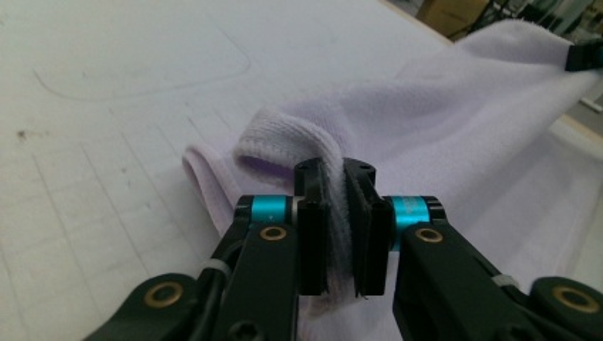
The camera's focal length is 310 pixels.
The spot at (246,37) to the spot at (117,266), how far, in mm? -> 231 mm.
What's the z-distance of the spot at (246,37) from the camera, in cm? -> 28.7 cm.
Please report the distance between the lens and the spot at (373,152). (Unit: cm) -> 18.0 cm.
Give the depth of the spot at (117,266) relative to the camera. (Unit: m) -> 0.125 m.
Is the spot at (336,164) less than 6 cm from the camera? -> No.
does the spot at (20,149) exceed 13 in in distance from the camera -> No.
